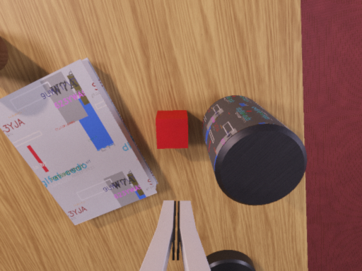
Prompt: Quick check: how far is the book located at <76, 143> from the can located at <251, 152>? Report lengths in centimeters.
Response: Roughly 19.3 cm in a straight line.

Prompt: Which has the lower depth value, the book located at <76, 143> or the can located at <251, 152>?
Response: The can.

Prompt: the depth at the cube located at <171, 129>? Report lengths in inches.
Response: It's roughly 10.3 in from the lens.

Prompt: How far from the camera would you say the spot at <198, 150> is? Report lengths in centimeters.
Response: The depth is 30.9 cm.

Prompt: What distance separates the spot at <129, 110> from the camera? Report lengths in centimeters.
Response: 28.9 cm from the camera.

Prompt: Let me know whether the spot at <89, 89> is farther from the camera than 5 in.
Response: Yes.

